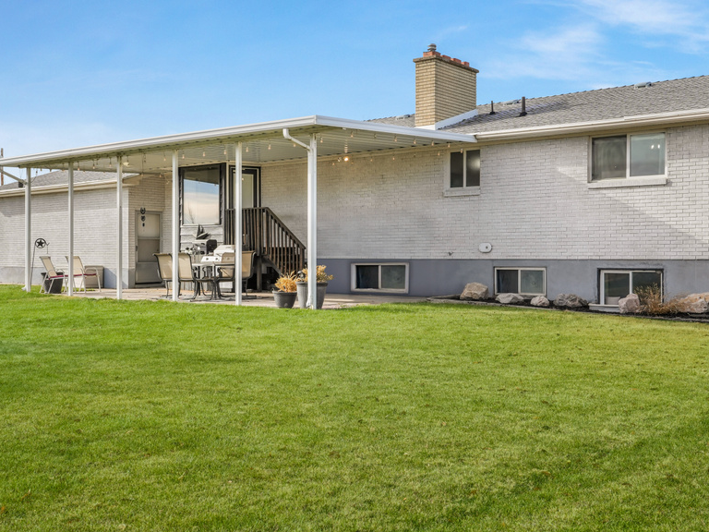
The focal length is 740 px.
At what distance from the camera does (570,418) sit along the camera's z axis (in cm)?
498

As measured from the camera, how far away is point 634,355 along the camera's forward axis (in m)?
7.70

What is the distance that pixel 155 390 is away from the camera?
6.03m

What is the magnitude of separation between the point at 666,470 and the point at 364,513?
1726 mm

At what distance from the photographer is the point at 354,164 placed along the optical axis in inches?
620

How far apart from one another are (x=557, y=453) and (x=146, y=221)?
668 inches

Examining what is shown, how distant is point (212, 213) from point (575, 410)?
13.5 metres

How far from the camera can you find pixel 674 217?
12137 millimetres

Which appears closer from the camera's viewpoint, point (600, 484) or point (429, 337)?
point (600, 484)

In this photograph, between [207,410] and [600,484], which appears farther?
[207,410]

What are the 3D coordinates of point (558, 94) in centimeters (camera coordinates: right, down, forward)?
(453, -380, 1628)

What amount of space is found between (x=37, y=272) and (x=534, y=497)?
824 inches

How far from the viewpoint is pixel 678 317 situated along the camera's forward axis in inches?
440

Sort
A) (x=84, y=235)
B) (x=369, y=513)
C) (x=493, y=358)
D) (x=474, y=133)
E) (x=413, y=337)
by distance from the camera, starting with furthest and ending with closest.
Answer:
(x=84, y=235)
(x=474, y=133)
(x=413, y=337)
(x=493, y=358)
(x=369, y=513)

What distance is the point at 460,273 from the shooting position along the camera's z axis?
14.4 metres

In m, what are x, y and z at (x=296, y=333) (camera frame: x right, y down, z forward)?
(-0.73, 0.86, 9.39)

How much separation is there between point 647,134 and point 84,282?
12.5 m

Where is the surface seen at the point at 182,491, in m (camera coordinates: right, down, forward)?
(-0.83, 1.09, 3.61)

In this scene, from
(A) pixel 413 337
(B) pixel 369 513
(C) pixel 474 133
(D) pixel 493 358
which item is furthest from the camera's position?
(C) pixel 474 133

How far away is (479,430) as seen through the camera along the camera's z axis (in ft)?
15.3

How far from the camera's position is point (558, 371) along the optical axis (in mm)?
6720

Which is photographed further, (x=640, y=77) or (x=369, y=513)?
(x=640, y=77)

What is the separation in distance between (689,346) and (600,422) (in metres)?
4.02
